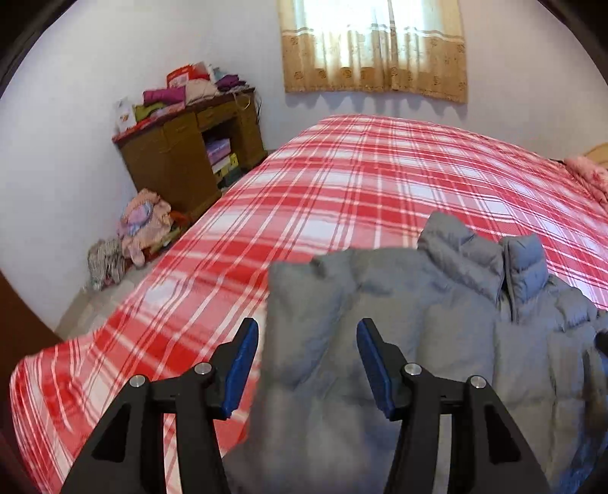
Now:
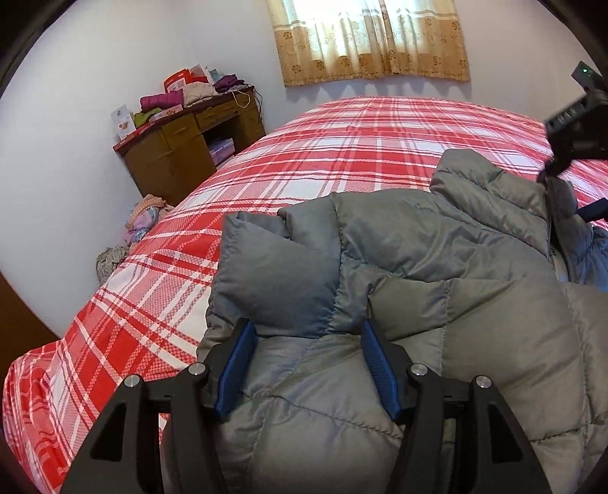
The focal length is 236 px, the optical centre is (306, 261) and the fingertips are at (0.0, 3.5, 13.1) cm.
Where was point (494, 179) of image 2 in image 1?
[466, 242]
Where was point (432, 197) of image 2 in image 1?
[418, 254]
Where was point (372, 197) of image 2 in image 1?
[377, 254]
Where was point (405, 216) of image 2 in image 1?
[398, 270]
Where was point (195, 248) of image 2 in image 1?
[235, 275]
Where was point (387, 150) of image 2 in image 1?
[386, 194]
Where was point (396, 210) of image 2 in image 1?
[392, 265]
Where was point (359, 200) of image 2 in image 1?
[369, 257]
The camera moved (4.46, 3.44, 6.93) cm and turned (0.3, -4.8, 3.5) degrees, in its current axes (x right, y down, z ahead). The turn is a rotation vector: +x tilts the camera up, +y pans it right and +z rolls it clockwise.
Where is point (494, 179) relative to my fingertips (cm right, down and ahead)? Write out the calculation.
Same point in image 1: (466, 242)
Lens distortion: too large to triangulate
Depth by eye ≈ 13.7 cm
Right of the camera ≈ 15.3 cm
Down from the camera ≈ -6.7 cm
Offset = (right, down, depth) - fingertips = (15.3, -6.7, 13.7) - (0.0, 3.5, 13.1) = (15.3, -10.2, 0.6) cm
Between the fingers? no
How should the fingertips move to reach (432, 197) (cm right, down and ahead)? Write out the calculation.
Same point in image 1: (418, 254)
Lens distortion: too large to triangulate
Depth by eye ≈ 15.0 cm
Right of the camera ≈ 9.2 cm
Down from the camera ≈ -4.7 cm
Offset = (right, down, depth) - fingertips = (9.2, -4.7, 15.0) - (0.0, 3.5, 13.1) = (9.2, -8.2, 1.9) cm
Between the fingers? no
